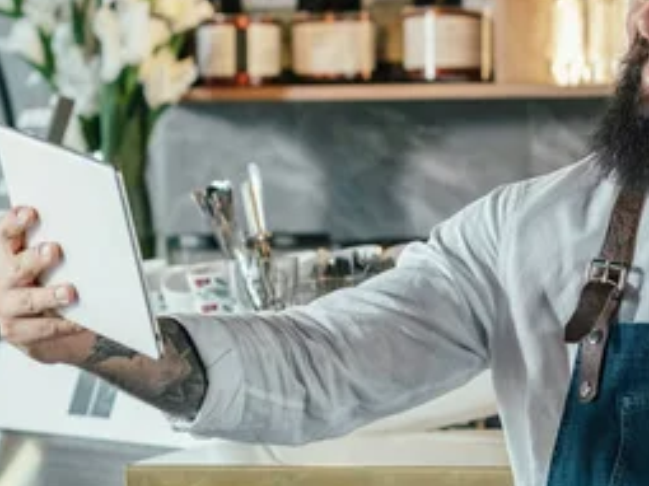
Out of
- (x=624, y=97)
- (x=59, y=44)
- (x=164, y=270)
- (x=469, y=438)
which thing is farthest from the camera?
(x=59, y=44)

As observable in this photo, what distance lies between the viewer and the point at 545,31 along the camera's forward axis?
14.4ft

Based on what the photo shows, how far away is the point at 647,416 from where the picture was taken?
201 cm

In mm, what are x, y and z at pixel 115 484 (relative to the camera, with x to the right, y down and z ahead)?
(-269, 312, 3049)

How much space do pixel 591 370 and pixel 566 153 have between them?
2.59 metres

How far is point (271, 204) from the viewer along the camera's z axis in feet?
15.7

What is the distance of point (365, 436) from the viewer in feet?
8.60

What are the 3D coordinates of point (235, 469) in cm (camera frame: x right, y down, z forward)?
(-9, 23, 240)

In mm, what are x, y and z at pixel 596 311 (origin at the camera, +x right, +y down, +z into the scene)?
(240, 61, 2065)

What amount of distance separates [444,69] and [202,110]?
0.63 metres

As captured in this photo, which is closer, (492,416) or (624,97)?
(624,97)

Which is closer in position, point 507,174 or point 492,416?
point 492,416

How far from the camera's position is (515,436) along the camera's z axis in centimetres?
216

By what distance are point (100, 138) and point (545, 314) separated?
2238 millimetres

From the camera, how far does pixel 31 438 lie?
319cm

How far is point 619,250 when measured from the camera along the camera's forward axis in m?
2.10

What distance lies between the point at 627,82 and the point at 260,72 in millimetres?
2368

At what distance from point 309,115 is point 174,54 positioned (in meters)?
0.55

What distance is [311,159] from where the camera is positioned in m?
4.74

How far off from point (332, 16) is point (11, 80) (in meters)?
0.81

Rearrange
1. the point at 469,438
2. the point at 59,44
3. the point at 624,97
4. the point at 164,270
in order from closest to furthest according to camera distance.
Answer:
the point at 624,97
the point at 469,438
the point at 164,270
the point at 59,44

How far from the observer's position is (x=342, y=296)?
2.23 m
